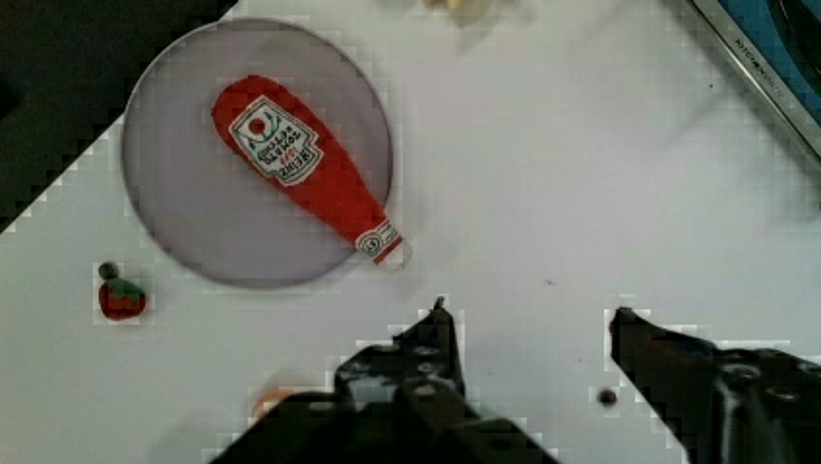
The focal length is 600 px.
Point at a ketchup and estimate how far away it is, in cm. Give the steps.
Position in the image: (299, 169)
Edges: (227, 89), (408, 256)
Size in pixels = sqrt((408 - 227)**2 + (256 - 89)**2) = 246 px
True size ~ 21.2 cm
Depth = focal length * true size / size in pixels = 600 * 21.2 / 246 = 51.7 cm
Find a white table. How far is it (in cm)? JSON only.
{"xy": [581, 174], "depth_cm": 54.4}
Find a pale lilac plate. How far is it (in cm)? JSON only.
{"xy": [182, 211], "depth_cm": 53.0}
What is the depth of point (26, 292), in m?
0.530
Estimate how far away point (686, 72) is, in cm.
55.3
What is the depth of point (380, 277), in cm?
54.0
